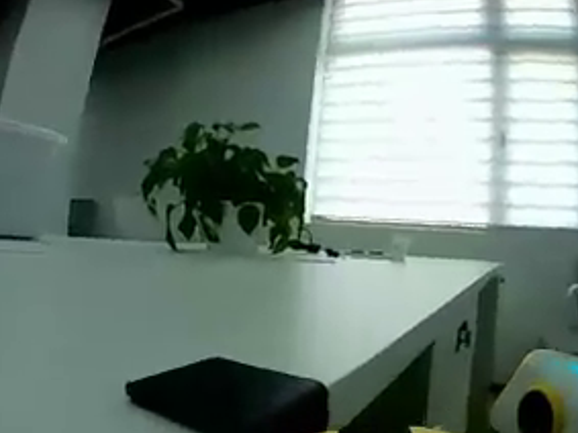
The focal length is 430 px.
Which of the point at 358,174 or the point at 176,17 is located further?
the point at 176,17

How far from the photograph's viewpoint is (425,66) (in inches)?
100.55

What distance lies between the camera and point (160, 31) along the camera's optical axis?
3.901 meters

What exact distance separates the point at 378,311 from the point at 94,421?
0.260 meters

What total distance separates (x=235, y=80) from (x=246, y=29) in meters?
0.460

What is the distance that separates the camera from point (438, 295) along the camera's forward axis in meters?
0.444

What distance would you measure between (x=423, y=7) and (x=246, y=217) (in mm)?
2382

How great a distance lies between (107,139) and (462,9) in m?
3.428

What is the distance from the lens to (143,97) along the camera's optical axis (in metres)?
3.846

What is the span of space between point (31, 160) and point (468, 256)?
2139 millimetres

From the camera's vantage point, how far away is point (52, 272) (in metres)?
0.402

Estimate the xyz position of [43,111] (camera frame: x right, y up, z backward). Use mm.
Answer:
(-1865, 757, -2790)

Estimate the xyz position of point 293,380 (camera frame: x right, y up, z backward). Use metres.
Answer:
(0.000, -0.057, -0.143)

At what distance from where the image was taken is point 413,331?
10.33 inches

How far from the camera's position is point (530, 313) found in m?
2.027

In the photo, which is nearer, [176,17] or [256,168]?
[256,168]

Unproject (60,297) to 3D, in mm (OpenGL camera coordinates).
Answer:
(-170, -57, -282)

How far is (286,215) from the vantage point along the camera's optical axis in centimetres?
106.6

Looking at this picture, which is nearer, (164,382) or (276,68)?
(164,382)

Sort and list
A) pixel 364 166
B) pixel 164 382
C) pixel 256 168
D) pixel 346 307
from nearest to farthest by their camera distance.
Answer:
pixel 164 382
pixel 346 307
pixel 256 168
pixel 364 166

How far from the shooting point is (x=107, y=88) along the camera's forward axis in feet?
13.831

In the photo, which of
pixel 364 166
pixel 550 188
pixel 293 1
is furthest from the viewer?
pixel 293 1

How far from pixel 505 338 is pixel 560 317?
32.9 centimetres
